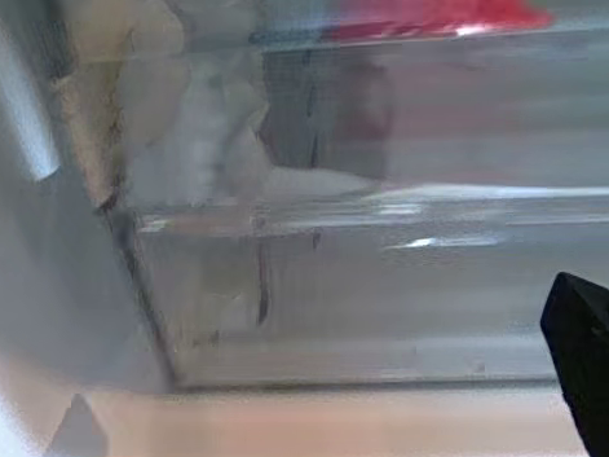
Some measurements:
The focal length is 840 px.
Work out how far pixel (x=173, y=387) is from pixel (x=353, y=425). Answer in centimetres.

5.1 cm

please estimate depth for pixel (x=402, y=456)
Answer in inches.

8.9 in

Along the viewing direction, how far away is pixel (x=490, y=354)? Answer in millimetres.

236 mm

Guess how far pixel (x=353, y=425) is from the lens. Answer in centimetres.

22.8 cm

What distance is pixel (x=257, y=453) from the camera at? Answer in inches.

8.8 in

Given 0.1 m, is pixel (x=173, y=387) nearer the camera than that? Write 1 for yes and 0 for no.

0

